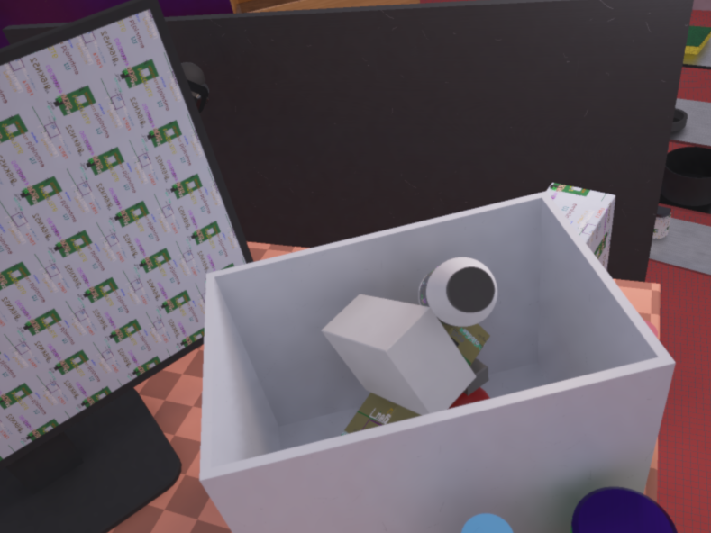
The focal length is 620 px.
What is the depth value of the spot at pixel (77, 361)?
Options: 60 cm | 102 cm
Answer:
60 cm
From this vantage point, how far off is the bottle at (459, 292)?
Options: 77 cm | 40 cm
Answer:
40 cm
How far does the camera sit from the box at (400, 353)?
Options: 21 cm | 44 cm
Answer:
44 cm
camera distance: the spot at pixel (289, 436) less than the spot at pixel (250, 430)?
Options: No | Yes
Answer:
No
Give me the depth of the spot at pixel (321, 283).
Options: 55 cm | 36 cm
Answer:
55 cm
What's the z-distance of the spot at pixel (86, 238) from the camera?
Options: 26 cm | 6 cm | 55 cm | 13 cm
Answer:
55 cm
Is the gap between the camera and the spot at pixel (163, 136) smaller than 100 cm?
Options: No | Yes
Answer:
Yes
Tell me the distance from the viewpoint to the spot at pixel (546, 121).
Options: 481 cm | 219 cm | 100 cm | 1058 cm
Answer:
100 cm
